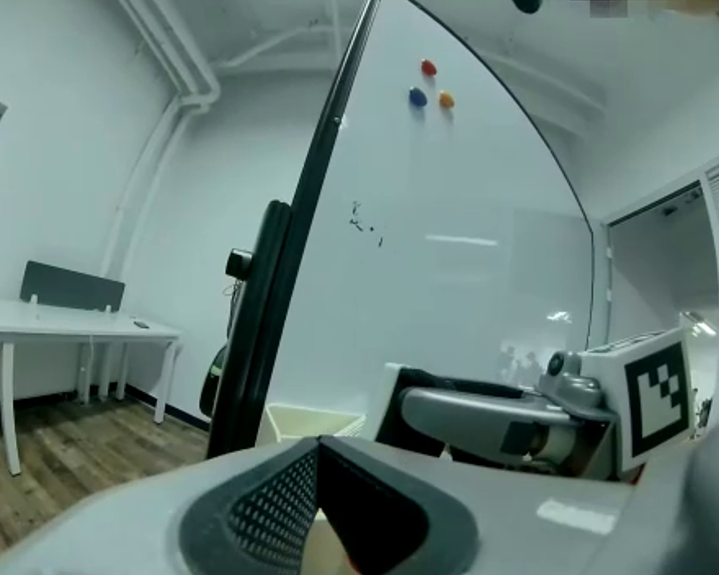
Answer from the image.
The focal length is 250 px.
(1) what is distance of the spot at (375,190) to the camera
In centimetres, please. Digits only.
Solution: 25.6
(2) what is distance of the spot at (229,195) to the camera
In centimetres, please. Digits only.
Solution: 176.2
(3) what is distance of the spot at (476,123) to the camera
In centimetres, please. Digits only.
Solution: 38.7
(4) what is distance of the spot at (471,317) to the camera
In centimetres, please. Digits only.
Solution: 33.8
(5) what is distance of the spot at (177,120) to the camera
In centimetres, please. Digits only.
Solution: 163.6
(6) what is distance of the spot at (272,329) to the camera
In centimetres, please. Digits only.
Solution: 18.9
